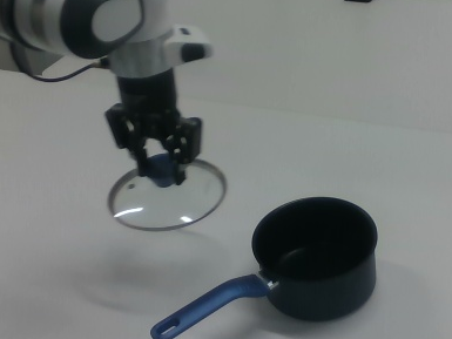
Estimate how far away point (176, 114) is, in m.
0.932
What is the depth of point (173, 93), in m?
0.915
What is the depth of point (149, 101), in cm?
89.4
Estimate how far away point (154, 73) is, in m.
0.885
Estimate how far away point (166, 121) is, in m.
0.926
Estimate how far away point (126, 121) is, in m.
0.986
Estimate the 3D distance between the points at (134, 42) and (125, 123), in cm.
17.2
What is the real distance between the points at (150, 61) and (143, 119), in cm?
10.6
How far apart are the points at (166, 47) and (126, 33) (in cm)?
8.3
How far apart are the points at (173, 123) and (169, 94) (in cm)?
4.0
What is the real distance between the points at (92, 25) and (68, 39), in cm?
2.9
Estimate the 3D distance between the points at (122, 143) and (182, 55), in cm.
17.5
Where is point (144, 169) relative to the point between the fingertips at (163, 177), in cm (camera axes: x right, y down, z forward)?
-2.7, -1.1, 0.4
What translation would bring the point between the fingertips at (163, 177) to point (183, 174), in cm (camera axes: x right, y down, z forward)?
3.1, -0.6, -3.1
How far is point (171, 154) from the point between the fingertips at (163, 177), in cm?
6.2
